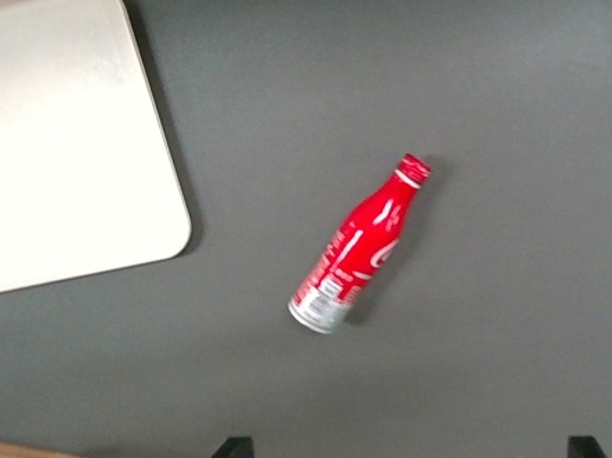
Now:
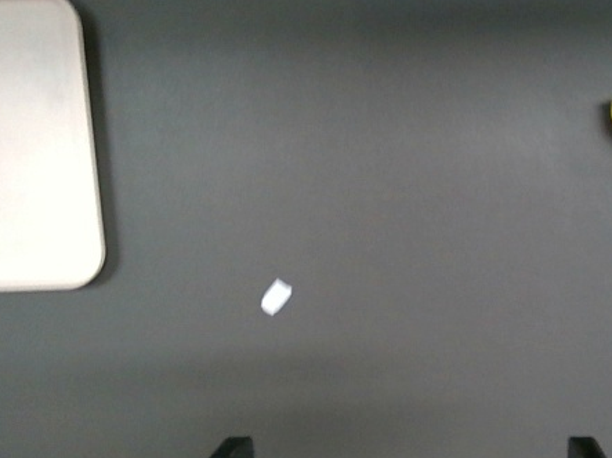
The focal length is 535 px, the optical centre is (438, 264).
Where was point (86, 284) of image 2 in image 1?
[181, 252]
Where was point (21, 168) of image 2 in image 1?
[101, 156]
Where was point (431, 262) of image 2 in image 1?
[498, 181]
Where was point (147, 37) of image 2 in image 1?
[188, 6]
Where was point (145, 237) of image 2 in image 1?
[225, 201]
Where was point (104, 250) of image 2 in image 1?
[189, 219]
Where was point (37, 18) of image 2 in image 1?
[84, 6]
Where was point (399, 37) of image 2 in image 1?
out of view
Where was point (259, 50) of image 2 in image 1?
out of view
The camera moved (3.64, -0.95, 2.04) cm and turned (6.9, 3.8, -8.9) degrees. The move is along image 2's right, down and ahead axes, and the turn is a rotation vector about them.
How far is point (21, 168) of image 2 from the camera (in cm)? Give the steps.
Match in image 1: (101, 156)
Lens distortion: too large to triangulate
Depth by eye ≈ 48.3 cm
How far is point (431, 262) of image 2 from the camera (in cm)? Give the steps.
Match in image 1: (498, 181)
Lens distortion: small
With the camera's turn undone = (498, 181) rotated by (-6.9, -3.8, 8.9) degrees = (469, 253)
Shift in x = 469 − 431 = 38 px
Pixels from centre = 469 − 438 = 31 px
Depth = (focal length × move right − pixels from centre × move ahead) ÷ shift = (535 × 3.64 − 31 × 2.04) ÷ 38 = (1947.4 − 63.24) ÷ 38 = 1884.16 ÷ 38 = 49.6 cm
